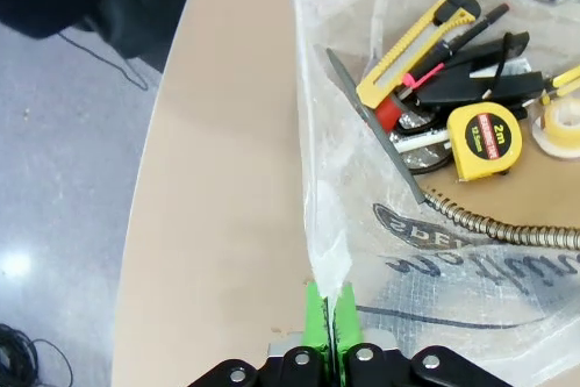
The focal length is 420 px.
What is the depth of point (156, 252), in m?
0.390
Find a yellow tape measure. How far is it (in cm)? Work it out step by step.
Position in the image: (482, 129)
Edges: (477, 103), (494, 173)
Apparent size = sqrt((494 - 477)^2 + (173 - 103)^2) = 72 px
Real size ≈ 5.8 cm
Distance = focal length * real size / apparent size = 420 * 5.8 / 72 = 33.8 cm
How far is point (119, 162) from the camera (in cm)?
128.6
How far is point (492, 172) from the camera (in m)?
0.324
